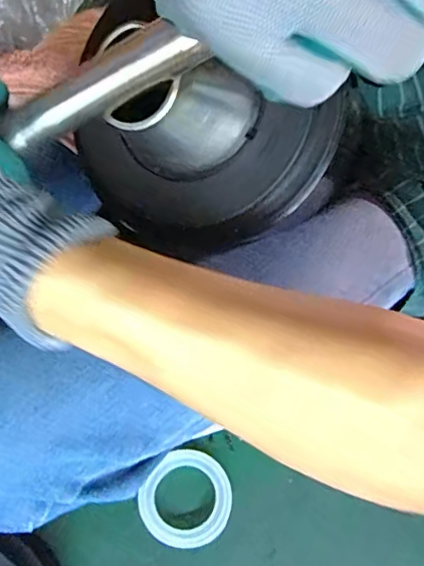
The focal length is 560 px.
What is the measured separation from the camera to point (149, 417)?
0.876 ft

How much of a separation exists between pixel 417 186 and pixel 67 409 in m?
0.23

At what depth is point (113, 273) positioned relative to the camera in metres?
0.19

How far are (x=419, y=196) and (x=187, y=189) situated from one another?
16.0cm

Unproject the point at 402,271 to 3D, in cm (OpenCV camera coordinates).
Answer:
(11.1, -0.7, 34.6)

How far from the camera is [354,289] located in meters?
0.33

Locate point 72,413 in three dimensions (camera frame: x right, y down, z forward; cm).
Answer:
(-6.2, 5.8, 24.6)

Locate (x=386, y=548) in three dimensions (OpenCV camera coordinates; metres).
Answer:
(0.105, 0.162, 0.358)

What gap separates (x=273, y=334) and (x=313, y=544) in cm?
23.0

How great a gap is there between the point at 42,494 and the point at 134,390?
6.2 cm

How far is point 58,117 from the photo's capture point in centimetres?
20.1

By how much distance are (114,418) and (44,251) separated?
3.93 inches

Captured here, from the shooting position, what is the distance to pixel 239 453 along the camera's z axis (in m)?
0.37

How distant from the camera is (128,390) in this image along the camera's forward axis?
0.26 m

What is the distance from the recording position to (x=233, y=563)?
1.166 feet

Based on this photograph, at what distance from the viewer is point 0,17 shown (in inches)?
22.05

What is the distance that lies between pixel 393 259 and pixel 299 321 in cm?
16.8

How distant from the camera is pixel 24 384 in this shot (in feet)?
0.81
